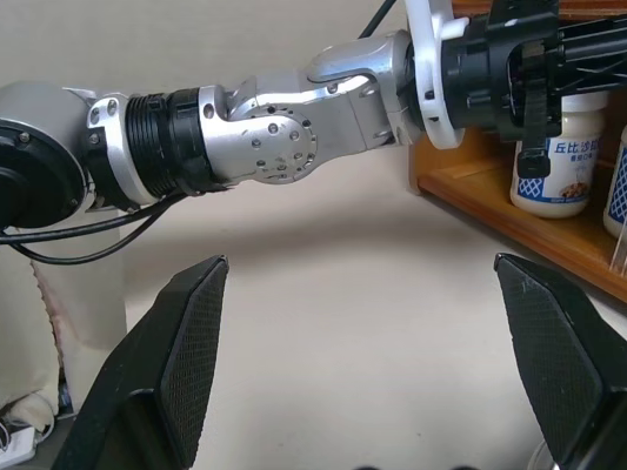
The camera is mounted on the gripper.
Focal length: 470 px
Do you think the spot at pixel (66, 362) or the spot at pixel (559, 441) is closer to the camera? Answer: Of the two, the spot at pixel (66, 362) and the spot at pixel (559, 441), the one nearest the camera is the spot at pixel (559, 441).
Do you think the spot at pixel (435, 190) or the spot at pixel (247, 282) is closer to the camera? Answer: Of the two, the spot at pixel (435, 190) and the spot at pixel (247, 282), the one nearest the camera is the spot at pixel (247, 282).
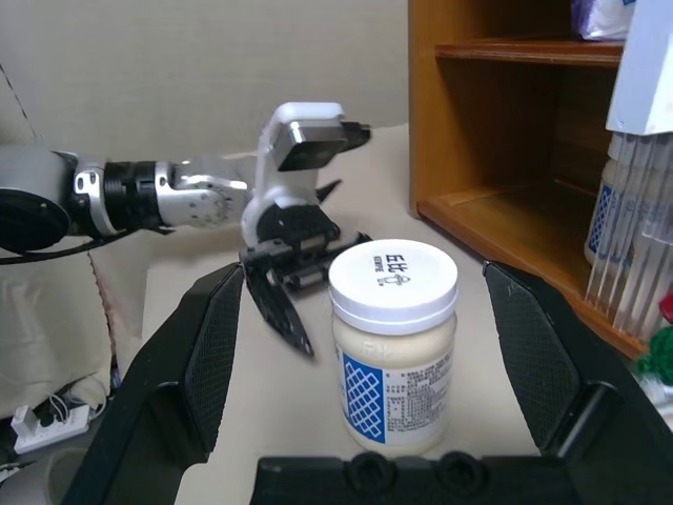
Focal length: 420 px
Do you think the spot at pixel (162, 370) or the spot at pixel (65, 208) is closer to the camera? Answer: Of the two, the spot at pixel (162, 370) and the spot at pixel (65, 208), the one nearest the camera is the spot at pixel (162, 370).
Do you think the spot at pixel (148, 372) or the spot at pixel (120, 204) is closer to the camera? Answer: Of the two, the spot at pixel (148, 372) and the spot at pixel (120, 204), the one nearest the camera is the spot at pixel (148, 372).
